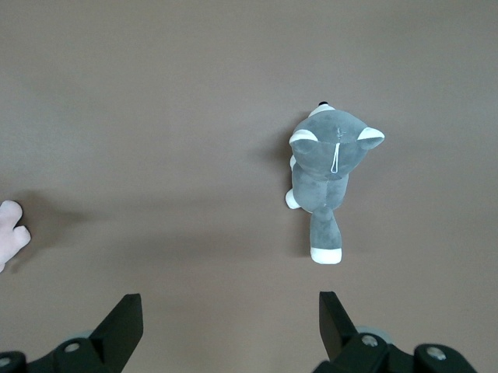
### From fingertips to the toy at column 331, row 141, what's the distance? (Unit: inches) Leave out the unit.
13.0

